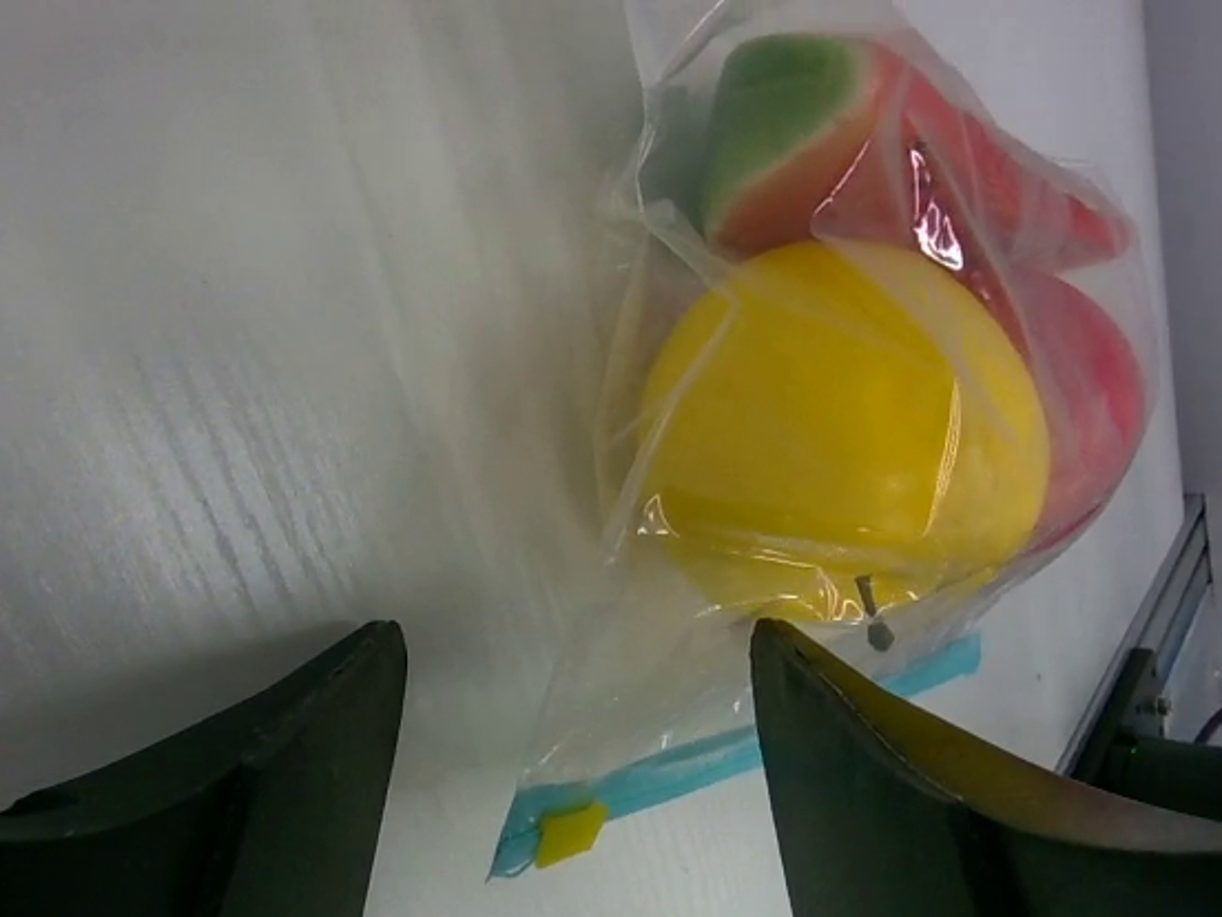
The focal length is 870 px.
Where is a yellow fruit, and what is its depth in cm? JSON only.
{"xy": [844, 426], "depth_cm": 14.0}
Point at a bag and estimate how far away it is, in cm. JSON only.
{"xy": [877, 393], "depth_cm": 14.1}
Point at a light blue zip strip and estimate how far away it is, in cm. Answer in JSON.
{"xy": [656, 780], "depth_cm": 19.3}
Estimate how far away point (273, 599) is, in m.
0.14
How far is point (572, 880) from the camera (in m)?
0.18
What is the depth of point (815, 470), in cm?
14.1
